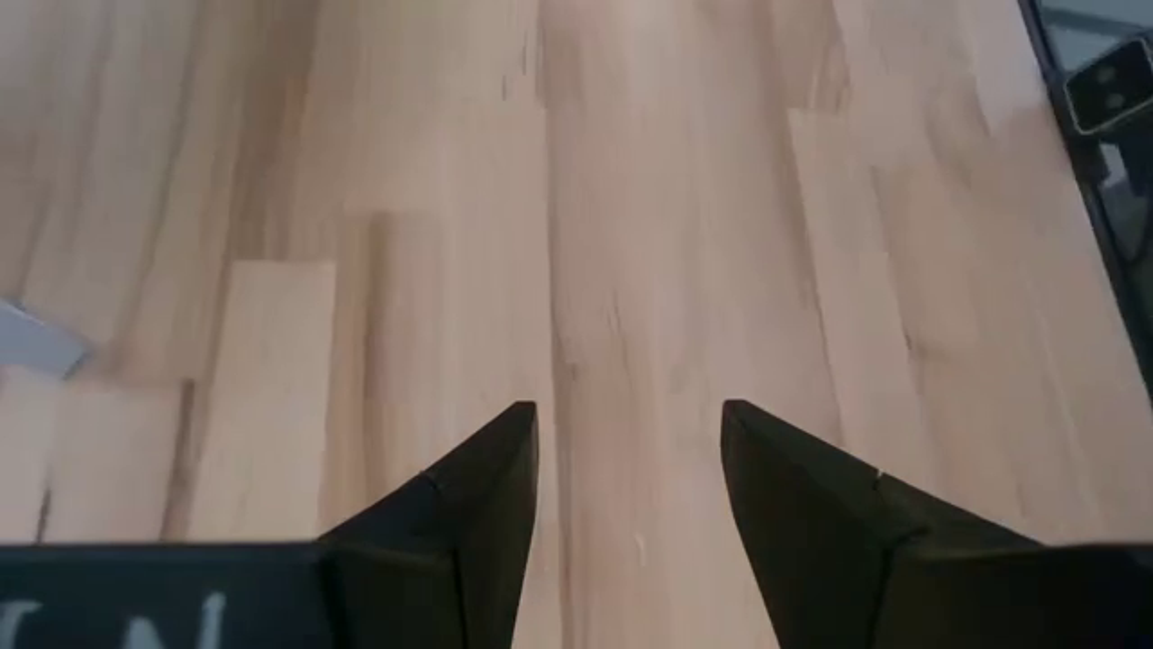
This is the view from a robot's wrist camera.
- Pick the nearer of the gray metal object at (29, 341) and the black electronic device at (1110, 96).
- The gray metal object.
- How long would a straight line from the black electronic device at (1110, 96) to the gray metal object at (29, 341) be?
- 21.8 inches.
